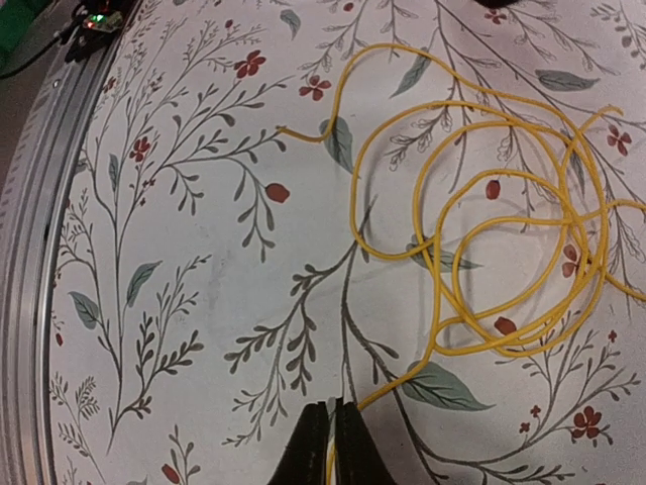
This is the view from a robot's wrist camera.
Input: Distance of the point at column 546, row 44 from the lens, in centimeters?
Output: Around 12.5 centimeters
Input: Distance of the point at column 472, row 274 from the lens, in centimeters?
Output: Around 11.0 centimeters
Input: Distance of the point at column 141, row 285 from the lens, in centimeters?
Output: Around 14.5 centimeters
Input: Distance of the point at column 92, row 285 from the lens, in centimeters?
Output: Around 15.5 centimeters
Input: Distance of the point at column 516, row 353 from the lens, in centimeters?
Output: Around 9.9 centimeters
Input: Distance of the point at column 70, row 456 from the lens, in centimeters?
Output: Around 13.2 centimeters
